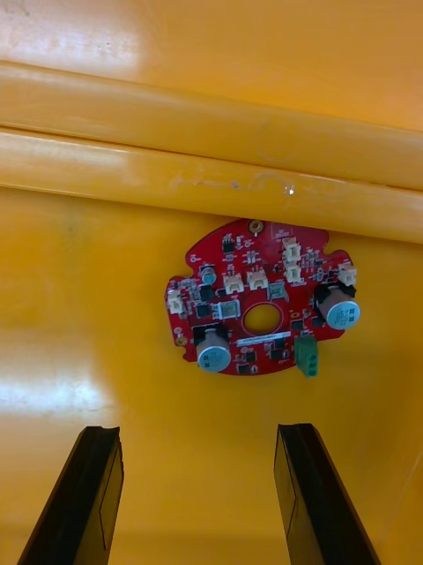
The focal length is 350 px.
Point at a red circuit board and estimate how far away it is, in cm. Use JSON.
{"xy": [233, 248], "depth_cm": 15.5}
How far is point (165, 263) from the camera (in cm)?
17.0
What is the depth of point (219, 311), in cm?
17.1
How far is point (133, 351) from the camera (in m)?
0.19
